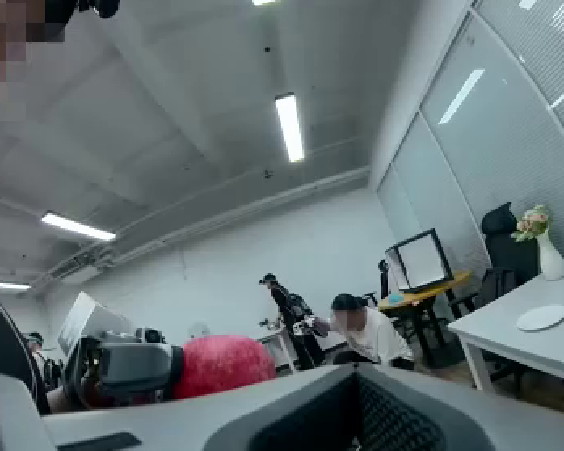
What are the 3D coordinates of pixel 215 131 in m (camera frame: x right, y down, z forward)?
(-1.052, -1.421, 3.818)

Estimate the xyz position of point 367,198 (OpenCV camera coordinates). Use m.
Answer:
(1.597, -0.551, 4.455)

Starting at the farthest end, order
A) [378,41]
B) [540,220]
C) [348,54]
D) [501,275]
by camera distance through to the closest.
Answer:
[348,54], [378,41], [501,275], [540,220]

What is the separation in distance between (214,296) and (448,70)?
15.599 feet

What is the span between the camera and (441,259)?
165.7cm

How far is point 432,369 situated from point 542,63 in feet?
8.803

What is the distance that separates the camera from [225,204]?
4.791 metres

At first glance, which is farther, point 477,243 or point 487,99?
point 477,243

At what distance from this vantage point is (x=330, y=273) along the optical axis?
419.7 cm

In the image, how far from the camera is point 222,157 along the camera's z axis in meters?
4.393

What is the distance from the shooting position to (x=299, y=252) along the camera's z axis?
175.06 inches

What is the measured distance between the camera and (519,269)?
980mm

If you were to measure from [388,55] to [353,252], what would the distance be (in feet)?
10.187

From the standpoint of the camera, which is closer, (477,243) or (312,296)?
(477,243)

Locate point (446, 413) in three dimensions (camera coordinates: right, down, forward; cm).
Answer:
(4.5, 5.7, 4.8)

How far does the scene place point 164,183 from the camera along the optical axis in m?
4.603

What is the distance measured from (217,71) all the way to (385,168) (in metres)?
2.631

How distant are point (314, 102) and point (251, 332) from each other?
3.929 meters

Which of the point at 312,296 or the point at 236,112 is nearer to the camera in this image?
the point at 236,112

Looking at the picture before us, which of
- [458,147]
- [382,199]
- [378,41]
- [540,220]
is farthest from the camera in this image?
[382,199]

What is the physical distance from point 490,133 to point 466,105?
12.82 inches

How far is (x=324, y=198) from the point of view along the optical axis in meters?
4.658

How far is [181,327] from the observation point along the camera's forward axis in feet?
14.956
